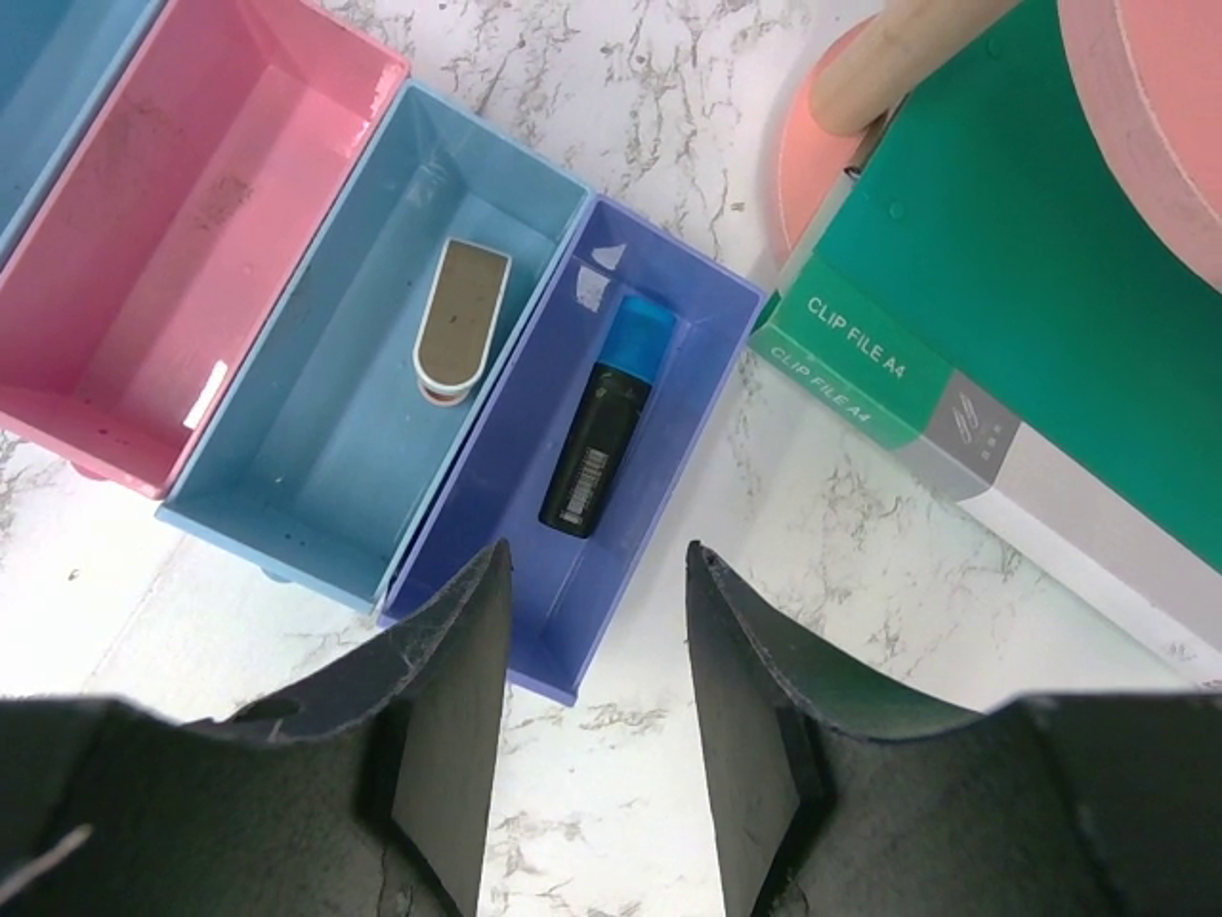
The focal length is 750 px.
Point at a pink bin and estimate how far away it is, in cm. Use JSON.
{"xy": [155, 262], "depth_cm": 29.9}
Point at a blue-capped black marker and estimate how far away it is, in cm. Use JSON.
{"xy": [617, 390], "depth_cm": 31.9}
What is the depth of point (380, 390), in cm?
31.6
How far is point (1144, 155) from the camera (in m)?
0.171
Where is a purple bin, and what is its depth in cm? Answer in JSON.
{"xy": [569, 581], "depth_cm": 33.1}
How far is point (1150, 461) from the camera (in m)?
0.347
